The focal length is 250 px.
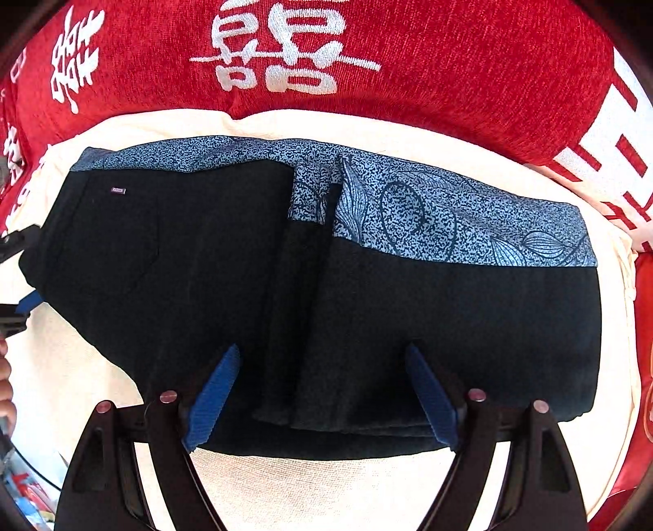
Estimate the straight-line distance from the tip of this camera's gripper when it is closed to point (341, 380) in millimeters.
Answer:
33

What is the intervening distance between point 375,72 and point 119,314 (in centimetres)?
25.0

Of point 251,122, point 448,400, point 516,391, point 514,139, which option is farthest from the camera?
point 251,122

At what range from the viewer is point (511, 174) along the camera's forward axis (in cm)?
16.0

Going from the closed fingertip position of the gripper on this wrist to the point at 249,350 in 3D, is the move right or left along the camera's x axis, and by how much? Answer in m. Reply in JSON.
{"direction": "left", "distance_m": 0.036}

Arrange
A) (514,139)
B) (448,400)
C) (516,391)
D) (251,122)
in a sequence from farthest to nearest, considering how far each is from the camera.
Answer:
(251,122) > (514,139) > (516,391) > (448,400)

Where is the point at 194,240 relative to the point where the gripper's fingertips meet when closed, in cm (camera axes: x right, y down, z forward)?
(-7.7, -5.9, 0.8)

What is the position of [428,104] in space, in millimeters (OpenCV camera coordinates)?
(84, -134, 146)

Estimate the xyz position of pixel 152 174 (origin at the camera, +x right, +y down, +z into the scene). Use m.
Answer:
(-0.141, -0.087, 0.163)

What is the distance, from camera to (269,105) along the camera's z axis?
19.5cm

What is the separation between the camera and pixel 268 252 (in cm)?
12.7

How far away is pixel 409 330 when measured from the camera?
105 mm

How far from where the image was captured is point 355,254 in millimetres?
110

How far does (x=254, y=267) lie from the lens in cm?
12.6

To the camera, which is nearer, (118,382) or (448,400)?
(448,400)

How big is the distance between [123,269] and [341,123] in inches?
8.07

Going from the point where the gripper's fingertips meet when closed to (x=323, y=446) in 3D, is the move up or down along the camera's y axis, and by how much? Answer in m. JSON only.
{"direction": "down", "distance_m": 0.044}

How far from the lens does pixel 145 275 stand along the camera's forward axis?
0.137 m

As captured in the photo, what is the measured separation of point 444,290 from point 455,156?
13.1cm

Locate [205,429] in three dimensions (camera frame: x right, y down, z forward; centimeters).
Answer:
(-4.0, 5.3, 6.9)

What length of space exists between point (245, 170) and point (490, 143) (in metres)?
0.197

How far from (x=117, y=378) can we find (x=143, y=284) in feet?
0.315

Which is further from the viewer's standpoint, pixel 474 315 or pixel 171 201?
pixel 171 201

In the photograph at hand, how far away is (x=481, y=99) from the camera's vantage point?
121 mm

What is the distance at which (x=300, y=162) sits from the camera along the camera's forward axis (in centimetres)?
13.7

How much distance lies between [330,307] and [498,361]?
90 mm
